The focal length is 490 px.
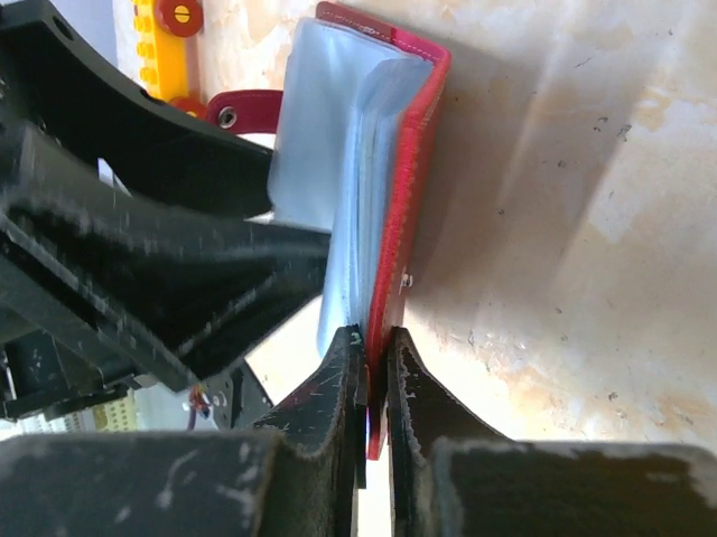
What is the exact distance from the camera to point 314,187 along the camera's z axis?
0.687ft

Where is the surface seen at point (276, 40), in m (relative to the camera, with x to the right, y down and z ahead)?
(-0.042, -0.116, 0.250)

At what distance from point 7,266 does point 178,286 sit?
0.144 feet

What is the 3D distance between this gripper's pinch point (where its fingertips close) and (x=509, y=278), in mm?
48

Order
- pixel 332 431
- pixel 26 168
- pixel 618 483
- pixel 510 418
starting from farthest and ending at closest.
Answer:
pixel 510 418
pixel 26 168
pixel 332 431
pixel 618 483

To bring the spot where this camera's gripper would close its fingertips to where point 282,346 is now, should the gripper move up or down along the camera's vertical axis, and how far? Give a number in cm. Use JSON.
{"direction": "down", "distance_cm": 3.0}

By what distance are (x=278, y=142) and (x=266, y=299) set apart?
0.07 m

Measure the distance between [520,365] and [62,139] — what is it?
17.5cm

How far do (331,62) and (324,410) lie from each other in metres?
0.15

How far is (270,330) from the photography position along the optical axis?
186 millimetres

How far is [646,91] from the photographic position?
0.11 metres

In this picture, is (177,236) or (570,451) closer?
(570,451)

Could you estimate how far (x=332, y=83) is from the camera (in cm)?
19.0

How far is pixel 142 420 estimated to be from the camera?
2.745 feet

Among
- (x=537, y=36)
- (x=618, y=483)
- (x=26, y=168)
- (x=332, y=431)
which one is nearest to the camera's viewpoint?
(x=618, y=483)

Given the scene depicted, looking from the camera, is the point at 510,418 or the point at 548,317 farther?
the point at 510,418

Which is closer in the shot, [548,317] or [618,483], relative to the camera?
[618,483]

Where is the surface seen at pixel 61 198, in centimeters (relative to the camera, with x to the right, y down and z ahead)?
(-6.6, -1.6, 11.2)

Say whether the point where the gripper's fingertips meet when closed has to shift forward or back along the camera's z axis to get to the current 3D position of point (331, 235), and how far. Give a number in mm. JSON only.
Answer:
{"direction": "forward", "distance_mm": 32}

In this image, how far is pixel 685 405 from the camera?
11.7cm

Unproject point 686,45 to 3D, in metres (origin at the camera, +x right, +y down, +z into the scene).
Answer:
(0.073, -0.050, 0.103)

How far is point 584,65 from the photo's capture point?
0.12 metres

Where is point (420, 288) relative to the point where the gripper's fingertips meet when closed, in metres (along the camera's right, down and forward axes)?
(0.019, -0.014, 0.045)

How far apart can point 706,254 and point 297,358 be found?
0.784ft

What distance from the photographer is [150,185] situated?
0.20m

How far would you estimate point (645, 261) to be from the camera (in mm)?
119

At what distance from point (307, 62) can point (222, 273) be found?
0.09 metres
